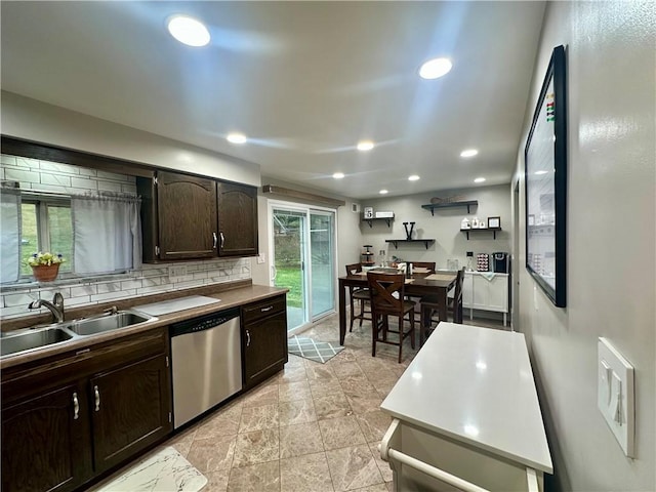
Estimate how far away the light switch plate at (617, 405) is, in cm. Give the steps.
Opposite edges: (599, 337), (631, 459)
Physical size ~ 20.4 cm
Apparent size = sqrt((631 - 599)**2 + (459 - 337)**2) = 126 px
Focal length ~ 270 px
Depth = focal length * physical size / apparent size = 270 * 20.4 / 126 = 43.7 cm
